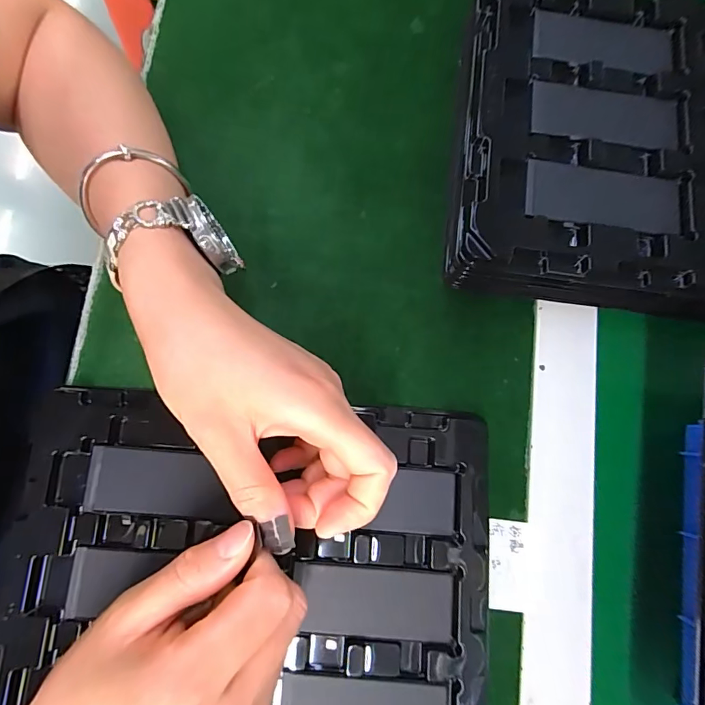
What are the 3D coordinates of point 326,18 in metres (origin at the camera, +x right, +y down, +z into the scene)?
(-0.020, -0.260, 0.335)

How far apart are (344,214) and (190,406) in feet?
0.597

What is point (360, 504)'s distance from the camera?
0.185 m

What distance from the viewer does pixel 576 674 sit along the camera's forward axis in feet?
0.815

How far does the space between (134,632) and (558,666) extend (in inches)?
9.14

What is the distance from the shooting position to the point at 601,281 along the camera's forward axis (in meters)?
0.251

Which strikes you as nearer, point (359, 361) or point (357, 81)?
point (359, 361)

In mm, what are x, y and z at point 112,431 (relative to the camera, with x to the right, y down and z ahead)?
(-147, 49, 263)

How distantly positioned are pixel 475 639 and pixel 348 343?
188 mm

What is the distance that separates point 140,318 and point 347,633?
20.5 cm

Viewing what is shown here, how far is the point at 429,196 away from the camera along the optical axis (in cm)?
30.4

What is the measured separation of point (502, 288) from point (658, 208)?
0.098m

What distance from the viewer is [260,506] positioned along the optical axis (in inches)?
6.92

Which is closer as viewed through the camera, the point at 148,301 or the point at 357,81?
the point at 148,301

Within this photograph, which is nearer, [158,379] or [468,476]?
[158,379]

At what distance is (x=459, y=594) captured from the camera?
0.815 feet

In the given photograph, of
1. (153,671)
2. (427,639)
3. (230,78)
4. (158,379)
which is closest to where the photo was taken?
(153,671)

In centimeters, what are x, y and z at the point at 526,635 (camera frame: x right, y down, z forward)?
(10.2, 16.6, 25.1)

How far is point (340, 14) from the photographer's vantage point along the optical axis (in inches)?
13.16

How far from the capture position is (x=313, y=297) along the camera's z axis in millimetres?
290

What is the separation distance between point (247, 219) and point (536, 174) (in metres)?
0.187

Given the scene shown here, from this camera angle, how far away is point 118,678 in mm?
149

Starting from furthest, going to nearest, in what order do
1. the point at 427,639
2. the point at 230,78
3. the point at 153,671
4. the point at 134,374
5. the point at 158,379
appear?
the point at 230,78 > the point at 134,374 > the point at 427,639 > the point at 158,379 > the point at 153,671
